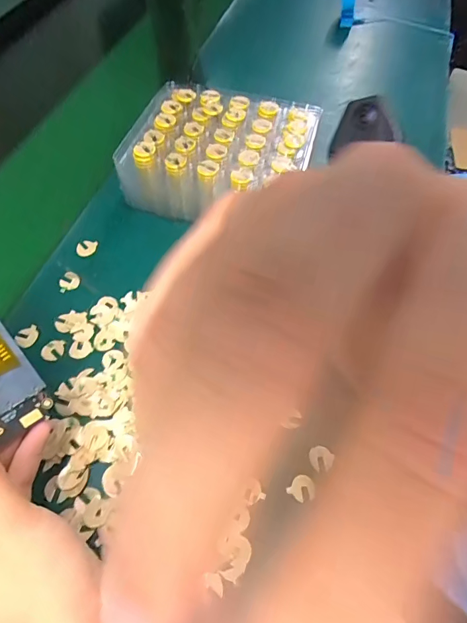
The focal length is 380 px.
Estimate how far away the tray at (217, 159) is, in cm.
38.5
